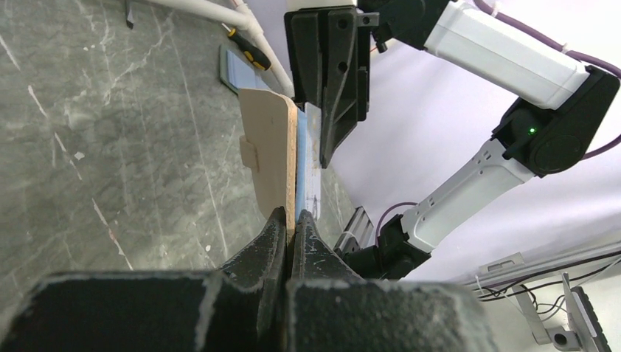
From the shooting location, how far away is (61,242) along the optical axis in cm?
21.5

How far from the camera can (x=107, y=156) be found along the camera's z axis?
0.898ft

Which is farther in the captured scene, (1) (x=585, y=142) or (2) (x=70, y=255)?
(1) (x=585, y=142)

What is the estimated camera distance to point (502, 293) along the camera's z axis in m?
0.77

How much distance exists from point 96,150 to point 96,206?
0.05 meters

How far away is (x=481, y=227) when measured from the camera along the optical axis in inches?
31.79

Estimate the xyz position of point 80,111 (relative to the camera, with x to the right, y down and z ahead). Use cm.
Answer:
(-19.8, -5.6, 27.0)

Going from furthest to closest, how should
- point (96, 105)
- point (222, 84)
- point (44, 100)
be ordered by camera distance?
1. point (222, 84)
2. point (96, 105)
3. point (44, 100)

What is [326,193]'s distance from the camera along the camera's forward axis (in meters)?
0.68

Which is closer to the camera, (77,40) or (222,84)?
(77,40)

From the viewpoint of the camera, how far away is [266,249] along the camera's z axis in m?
0.09

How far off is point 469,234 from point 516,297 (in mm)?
182

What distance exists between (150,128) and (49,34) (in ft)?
0.37

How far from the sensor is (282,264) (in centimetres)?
8.3

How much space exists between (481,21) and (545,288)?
0.73 meters

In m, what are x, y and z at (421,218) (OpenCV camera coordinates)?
(0.173, 0.067, 0.496)

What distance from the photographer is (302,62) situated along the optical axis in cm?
26.2

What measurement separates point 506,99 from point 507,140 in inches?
14.12

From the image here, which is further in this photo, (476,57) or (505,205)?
(505,205)

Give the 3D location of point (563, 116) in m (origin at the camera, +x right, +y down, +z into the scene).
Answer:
(0.284, -0.066, 0.355)

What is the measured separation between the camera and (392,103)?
2.552ft

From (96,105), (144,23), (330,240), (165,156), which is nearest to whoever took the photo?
(96,105)

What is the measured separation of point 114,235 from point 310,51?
21.4 centimetres
